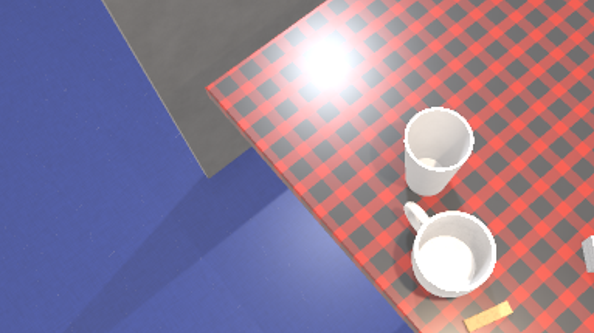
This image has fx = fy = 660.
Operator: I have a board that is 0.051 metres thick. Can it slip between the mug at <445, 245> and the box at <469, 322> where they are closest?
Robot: Nope
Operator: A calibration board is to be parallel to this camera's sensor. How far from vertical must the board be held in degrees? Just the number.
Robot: 69
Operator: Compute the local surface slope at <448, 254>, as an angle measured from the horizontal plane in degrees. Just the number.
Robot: 0
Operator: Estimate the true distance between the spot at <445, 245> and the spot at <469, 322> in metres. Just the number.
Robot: 0.087
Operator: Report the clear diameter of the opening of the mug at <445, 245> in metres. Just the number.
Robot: 0.074
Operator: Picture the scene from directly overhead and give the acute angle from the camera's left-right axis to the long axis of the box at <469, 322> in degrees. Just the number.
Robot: 22
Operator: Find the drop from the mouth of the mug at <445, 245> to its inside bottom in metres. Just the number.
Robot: 0.066
